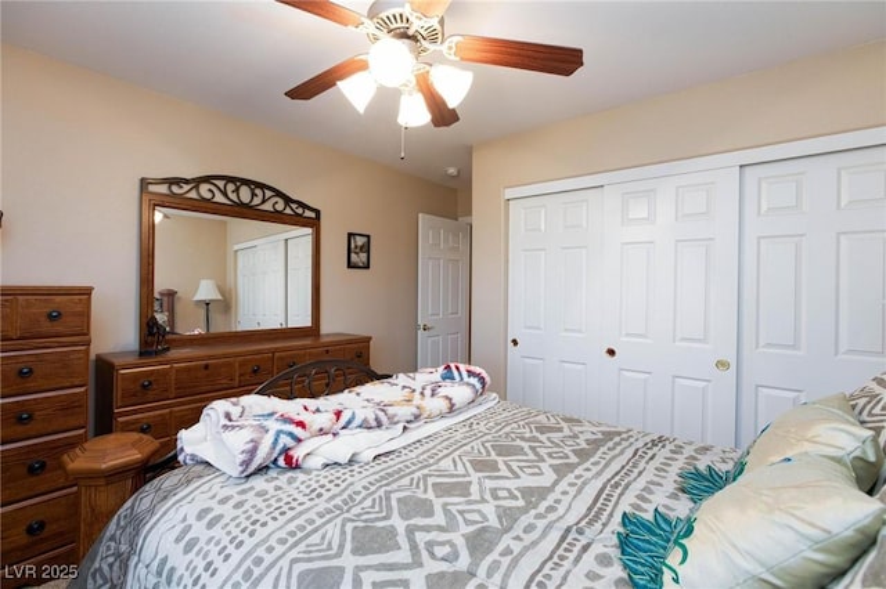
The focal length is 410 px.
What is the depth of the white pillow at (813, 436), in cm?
88.8
